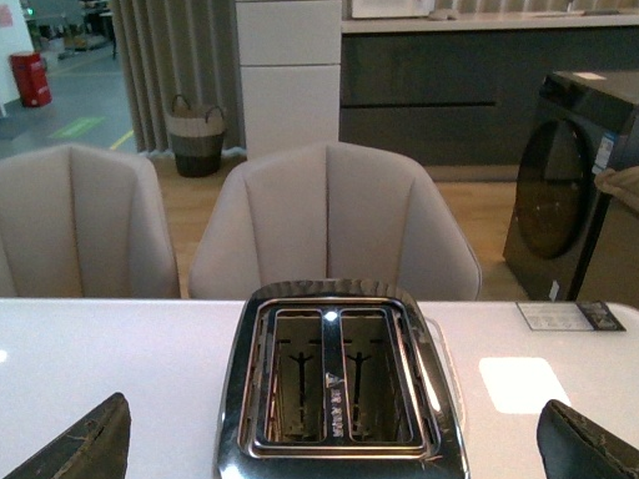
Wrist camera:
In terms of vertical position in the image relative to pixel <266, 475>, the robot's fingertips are further up.
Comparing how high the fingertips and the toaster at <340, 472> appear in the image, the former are higher.
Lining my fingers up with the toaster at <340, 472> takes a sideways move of 1.9 centimeters right.
